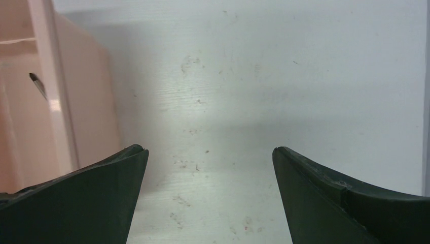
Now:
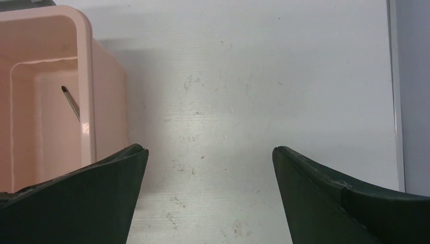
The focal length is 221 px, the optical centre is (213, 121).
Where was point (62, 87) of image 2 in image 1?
[30, 74]
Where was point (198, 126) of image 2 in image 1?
[200, 116]
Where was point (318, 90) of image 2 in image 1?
[340, 70]
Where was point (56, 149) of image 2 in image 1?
[34, 149]
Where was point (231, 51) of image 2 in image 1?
[237, 23]
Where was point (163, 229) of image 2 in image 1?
[167, 229]
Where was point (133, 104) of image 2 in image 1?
[120, 93]
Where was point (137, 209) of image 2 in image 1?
[137, 210]
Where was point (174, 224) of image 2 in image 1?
[179, 224]
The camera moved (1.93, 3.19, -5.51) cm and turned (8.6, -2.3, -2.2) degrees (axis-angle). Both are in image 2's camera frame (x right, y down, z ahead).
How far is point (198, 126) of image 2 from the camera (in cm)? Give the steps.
Same point in image 1: (200, 116)
Lens distortion: small
With the camera's turn undone = (200, 116) rotated by (-8.6, 2.3, 2.2) degrees = (208, 149)
Shift in y = 149 - 126 = 23 px
Pixels from centre = 149 - 121 = 28 px
Depth = (focal length * move down - pixels from centre * move ahead) / shift = (221 * 3.19 - 28 * (-5.51)) / 23 = (704.99 - (-154.28)) / 23 = 859.27 / 23 = 37.4 cm
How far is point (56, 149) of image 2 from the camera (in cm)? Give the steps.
Same point in image 1: (34, 149)
Lens distortion: small
With the camera's turn undone = (34, 149) rotated by (-8.6, 2.3, 2.2) degrees = (42, 175)
Shift in y = 175 - 149 = 26 px
Pixels from centre = 175 - 121 = 54 px
Depth = (focal length * move down - pixels from centre * move ahead) / shift = (221 * 3.19 - 54 * (-5.51)) / 26 = (704.99 - (-297.54)) / 26 = 1002.53 / 26 = 38.6 cm
